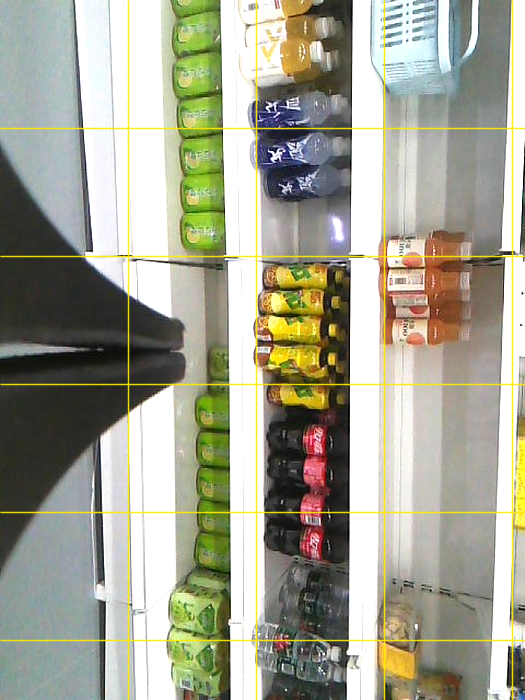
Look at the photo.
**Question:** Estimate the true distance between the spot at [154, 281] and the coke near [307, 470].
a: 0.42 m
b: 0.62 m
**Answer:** b: 0.62 m

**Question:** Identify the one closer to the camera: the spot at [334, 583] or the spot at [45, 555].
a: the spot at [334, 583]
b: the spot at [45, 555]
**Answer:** b: the spot at [45, 555]

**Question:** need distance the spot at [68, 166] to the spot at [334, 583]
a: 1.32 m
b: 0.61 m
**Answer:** a: 1.32 m

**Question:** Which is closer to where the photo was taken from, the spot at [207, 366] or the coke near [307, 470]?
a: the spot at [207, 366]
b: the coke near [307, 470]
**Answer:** b: the coke near [307, 470]

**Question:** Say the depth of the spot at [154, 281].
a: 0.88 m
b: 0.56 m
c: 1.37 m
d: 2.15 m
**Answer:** c: 1.37 m

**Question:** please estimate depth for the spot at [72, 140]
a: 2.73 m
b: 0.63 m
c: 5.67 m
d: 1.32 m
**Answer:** d: 1.32 m

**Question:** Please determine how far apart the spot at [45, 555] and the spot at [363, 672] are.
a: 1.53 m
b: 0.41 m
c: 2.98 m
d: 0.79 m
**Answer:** d: 0.79 m

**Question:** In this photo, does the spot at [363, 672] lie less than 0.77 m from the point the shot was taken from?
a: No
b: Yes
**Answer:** a: No

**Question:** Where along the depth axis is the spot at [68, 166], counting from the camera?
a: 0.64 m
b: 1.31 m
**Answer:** b: 1.31 m

